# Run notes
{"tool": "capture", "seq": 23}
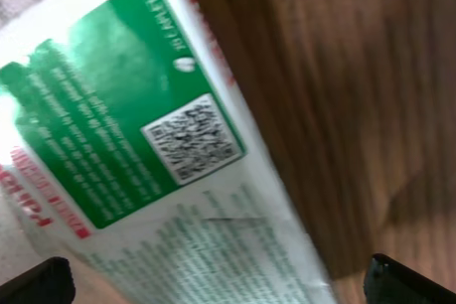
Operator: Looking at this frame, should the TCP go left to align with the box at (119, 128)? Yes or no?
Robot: yes
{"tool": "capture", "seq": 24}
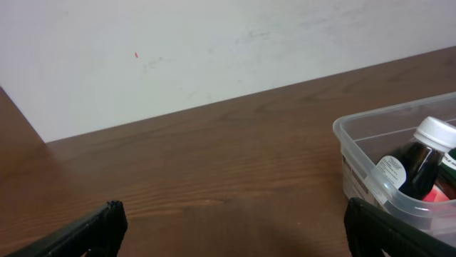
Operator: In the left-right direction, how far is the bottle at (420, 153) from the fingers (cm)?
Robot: right 17.1
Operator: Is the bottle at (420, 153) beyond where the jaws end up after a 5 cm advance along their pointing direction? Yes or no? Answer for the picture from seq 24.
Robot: yes
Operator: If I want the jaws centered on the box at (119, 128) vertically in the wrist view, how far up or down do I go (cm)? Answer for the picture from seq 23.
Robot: up 5.1
